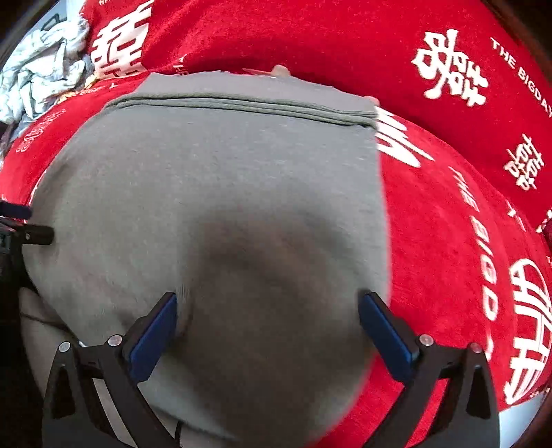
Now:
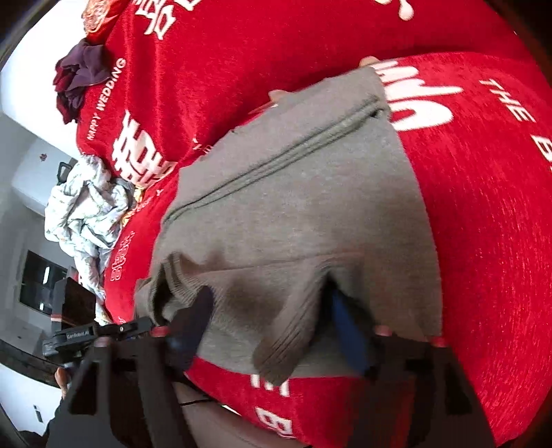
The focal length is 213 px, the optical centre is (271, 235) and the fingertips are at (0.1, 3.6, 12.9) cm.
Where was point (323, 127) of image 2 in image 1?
[320, 108]
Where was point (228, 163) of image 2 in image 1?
[213, 84]
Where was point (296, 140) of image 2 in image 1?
[291, 101]
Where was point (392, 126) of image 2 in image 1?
[375, 140]
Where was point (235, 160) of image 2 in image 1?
[221, 85]
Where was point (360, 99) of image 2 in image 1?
[360, 110]
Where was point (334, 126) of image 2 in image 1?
[329, 113]
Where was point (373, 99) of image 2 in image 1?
[371, 116]
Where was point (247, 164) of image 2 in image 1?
[234, 94]
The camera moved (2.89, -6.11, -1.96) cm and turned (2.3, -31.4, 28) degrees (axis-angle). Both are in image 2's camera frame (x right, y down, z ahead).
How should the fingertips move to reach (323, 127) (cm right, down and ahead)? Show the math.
In image 1: (320, 108)
Lens distortion: too large to triangulate
Estimated depth ≈ 18.6 cm
Right of the camera ≈ 5.2 cm
Down from the camera ≈ -10.7 cm
From the fingertips = (right, down, depth) - fingertips = (5.2, -10.7, 18.6) - (0.1, 3.6, 12.9) = (5.1, -14.3, 5.7) cm
Between the fingers? no
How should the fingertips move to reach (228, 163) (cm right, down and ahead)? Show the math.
In image 1: (213, 84)
Lens distortion: too large to triangulate
Estimated depth ≈ 29.1 cm
Right of the camera ≈ -6.1 cm
Down from the camera ≈ -10.4 cm
From the fingertips = (right, down, depth) - fingertips = (-6.1, -10.4, 29.1) - (0.1, 3.6, 12.9) = (-6.2, -14.0, 16.2) cm
Between the fingers? no
